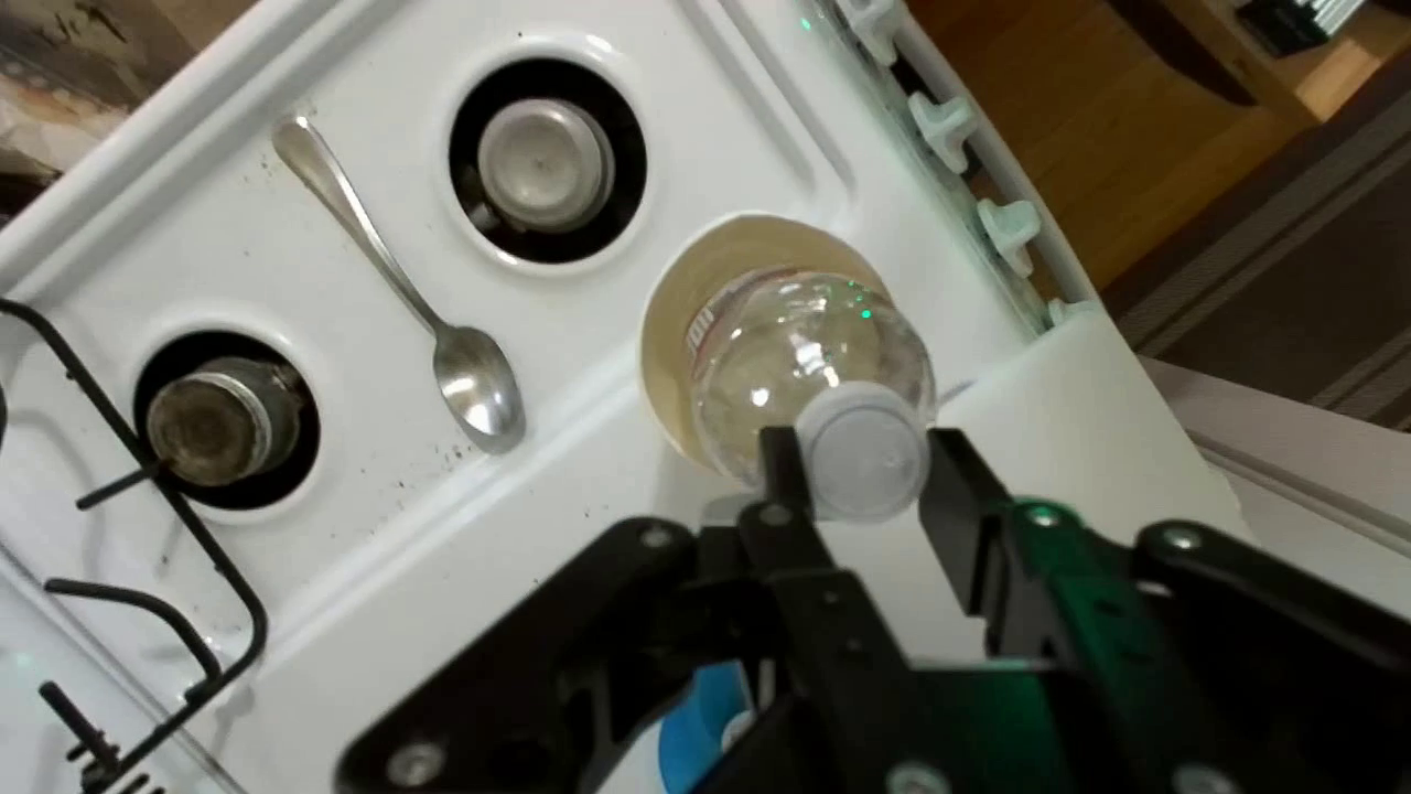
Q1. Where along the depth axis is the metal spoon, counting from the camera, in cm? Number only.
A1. 41.9

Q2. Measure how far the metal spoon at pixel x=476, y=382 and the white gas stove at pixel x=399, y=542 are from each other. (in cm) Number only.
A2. 10.7

